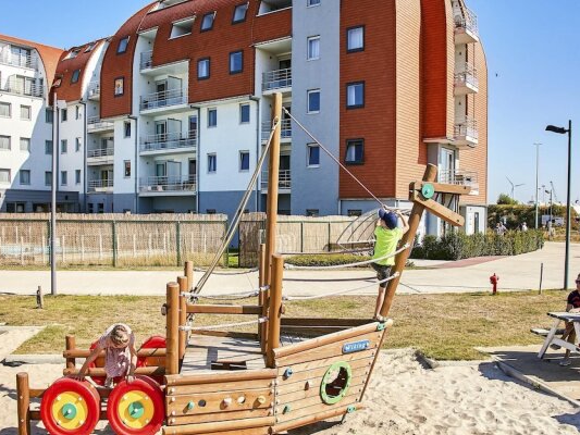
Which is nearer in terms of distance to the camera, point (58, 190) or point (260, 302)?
point (260, 302)

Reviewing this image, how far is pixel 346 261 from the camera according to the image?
23.7m

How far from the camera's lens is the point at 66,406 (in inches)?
222

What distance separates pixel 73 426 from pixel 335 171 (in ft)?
87.8

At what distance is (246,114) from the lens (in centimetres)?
3652

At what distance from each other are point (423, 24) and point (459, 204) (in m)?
12.0

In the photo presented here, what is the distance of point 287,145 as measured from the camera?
35.5 m

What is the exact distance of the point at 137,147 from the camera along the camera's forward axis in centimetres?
4347

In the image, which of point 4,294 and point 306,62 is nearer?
point 4,294

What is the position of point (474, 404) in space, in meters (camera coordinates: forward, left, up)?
(7.13, -2.38, -2.40)

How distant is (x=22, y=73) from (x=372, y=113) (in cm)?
3692

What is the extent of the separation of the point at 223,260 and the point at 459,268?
403 inches

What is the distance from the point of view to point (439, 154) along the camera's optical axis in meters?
33.5

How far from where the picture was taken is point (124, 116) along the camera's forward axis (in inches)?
1721

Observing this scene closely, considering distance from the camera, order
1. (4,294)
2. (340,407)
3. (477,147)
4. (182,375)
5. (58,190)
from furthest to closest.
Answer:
(58,190), (477,147), (4,294), (340,407), (182,375)

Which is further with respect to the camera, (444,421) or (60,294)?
(60,294)

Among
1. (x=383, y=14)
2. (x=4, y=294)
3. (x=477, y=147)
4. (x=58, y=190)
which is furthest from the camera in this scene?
(x=58, y=190)

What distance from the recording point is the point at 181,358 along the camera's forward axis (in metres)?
6.13

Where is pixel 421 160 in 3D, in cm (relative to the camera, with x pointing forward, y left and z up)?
(3257, -774, 336)

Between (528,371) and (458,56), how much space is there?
3099 cm

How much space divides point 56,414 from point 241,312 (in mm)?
2147

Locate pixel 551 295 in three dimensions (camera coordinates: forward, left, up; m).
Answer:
(15.87, -7.47, -2.23)

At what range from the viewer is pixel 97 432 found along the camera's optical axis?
6.39 m
